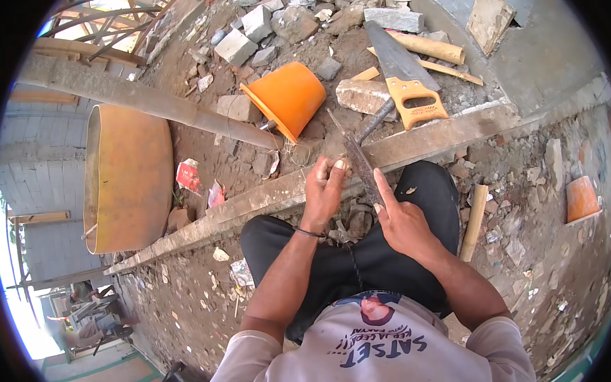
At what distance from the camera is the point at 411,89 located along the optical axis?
0.408m

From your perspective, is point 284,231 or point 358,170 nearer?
point 358,170

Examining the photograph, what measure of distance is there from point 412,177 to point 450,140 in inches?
4.74

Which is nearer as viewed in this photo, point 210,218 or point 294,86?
point 294,86

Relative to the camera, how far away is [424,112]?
380mm

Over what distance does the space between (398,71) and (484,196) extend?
0.511 metres

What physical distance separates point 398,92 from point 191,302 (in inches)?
67.82

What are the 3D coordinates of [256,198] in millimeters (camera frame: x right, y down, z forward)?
(-126, 19, 528)

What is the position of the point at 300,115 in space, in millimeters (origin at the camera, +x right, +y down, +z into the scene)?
(-15, -203, 535)

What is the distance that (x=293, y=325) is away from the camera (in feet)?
1.479

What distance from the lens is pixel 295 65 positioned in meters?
0.515

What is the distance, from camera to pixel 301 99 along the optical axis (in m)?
0.509

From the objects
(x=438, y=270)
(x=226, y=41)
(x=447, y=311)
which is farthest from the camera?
(x=226, y=41)

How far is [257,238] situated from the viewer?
1.585 ft

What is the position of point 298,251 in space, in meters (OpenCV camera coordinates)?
(-0.012, 0.109, 0.370)

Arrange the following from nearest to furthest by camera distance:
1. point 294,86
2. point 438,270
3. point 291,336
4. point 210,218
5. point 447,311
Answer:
point 438,270
point 447,311
point 291,336
point 294,86
point 210,218

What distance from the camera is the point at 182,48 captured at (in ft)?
3.431

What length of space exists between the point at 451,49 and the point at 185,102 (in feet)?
2.287

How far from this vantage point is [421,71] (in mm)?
405

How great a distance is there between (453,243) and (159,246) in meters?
1.192

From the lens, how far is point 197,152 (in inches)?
37.25

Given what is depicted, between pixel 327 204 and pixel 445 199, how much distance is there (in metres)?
0.256

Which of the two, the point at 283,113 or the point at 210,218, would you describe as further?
the point at 210,218
